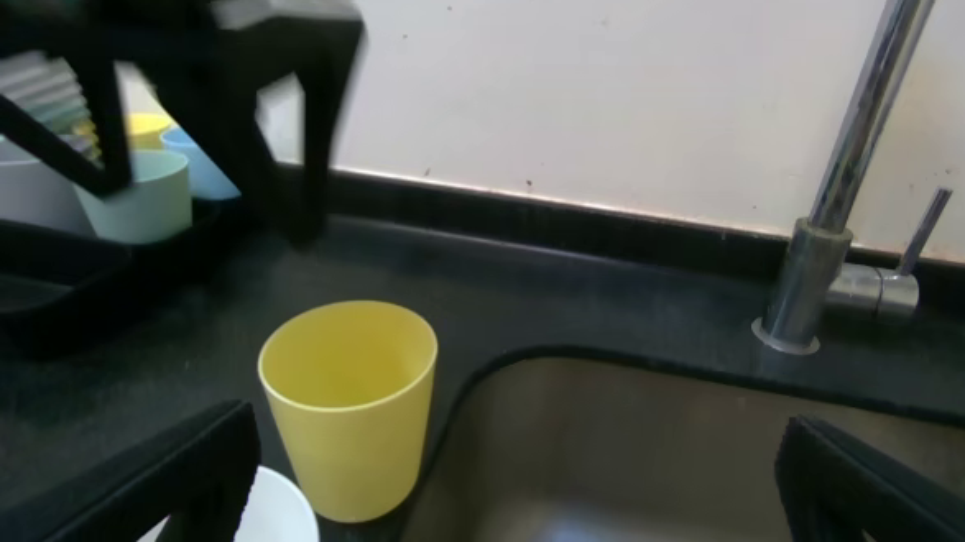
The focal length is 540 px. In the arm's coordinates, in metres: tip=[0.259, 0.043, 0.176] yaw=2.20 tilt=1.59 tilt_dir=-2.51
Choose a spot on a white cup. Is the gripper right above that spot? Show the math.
White cup: at (270, 514)
Spot straight below the gripper: below the picture
Offset right in the picture ≈ -0.078 m
Offset up in the picture ≈ 0.038 m
Picture right, in the arm's axes = (cos(yaw), sin(yaw)) = (cos(2.20), sin(2.20)) = (-0.589, 0.808)
Picture up, in the arm's axes = (-sin(yaw), cos(yaw)) = (-0.808, -0.589)
Move = offset right · picture right + offset up · picture up = -0.078 · (-0.589, 0.808) + 0.038 · (-0.808, -0.589) = (0.015, -0.085) m
New position = tip + move = (0.259, 0.043) + (0.015, -0.085) = (0.274, -0.042) m
Distance to move = √(0.015² + (-0.085)²) = 0.086 m
Lined up (within 0.02 m)? 0.086 ≥ 0.02, so no
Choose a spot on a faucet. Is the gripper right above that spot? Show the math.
Faucet: at (855, 165)
Spot straight below the gripper: below the picture
Offset right in the picture ≈ 0.208 m
Offset up in the picture ≈ 0.257 m
Picture right, in the arm's axes = (cos(yaw), sin(yaw)) = (cos(2.20), sin(2.20)) = (-0.589, 0.808)
Picture up, in the arm's axes = (-sin(yaw), cos(yaw)) = (-0.808, -0.589)
Move = offset right · picture right + offset up · picture up = 0.208 · (-0.589, 0.808) + 0.257 · (-0.808, -0.589) = (-0.330, 0.017) m
New position = tip + move = (0.259, 0.043) + (-0.330, 0.017) = (-0.071, 0.060) m
Distance to move = √((-0.330)² + 0.017²) = 0.330 m
Lined up (within 0.02 m)? 0.330 ≥ 0.02, so no
